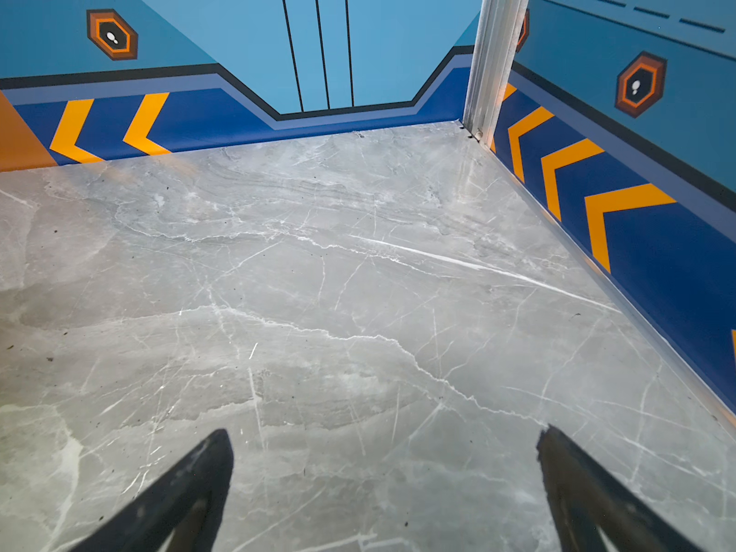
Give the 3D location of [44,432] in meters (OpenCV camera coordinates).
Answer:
(-0.192, 0.087, 0.198)

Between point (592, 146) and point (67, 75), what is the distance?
590 millimetres

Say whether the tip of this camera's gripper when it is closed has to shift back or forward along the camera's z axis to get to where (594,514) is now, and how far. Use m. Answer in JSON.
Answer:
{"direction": "back", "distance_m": 0.027}

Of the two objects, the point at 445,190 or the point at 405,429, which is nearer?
the point at 405,429

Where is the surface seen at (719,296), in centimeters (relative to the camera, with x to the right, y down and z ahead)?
(27.3, 1.5, 22.3)

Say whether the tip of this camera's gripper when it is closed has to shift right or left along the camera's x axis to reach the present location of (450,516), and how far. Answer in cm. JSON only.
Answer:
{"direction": "right", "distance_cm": 3.6}

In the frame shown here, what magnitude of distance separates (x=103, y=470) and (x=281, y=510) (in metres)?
0.104

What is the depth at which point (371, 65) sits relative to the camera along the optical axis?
0.419 meters

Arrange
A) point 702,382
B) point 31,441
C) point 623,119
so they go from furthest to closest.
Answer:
1. point 623,119
2. point 702,382
3. point 31,441

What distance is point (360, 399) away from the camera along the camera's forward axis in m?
0.199

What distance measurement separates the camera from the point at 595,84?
0.294 metres

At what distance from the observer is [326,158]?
1.278 ft

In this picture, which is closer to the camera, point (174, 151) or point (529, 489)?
point (529, 489)

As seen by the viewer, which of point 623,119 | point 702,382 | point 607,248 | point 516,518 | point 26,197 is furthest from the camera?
point 26,197

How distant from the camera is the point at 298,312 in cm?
24.4

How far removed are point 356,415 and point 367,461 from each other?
0.025m

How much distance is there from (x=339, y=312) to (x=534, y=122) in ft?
1.146

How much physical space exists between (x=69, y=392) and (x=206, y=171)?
0.250m

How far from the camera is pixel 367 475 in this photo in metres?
0.172

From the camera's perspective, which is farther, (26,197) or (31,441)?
(26,197)

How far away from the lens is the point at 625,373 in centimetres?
19.9

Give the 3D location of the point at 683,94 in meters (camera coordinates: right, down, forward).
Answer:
(0.246, -0.132, 0.224)

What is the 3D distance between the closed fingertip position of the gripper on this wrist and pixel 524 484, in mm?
118

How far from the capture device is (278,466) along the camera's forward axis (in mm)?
178

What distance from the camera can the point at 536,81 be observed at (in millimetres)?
371

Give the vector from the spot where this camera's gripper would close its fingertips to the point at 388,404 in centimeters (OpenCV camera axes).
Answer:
(0.6, 2.6, 10.0)

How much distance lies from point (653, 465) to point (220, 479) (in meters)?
0.221
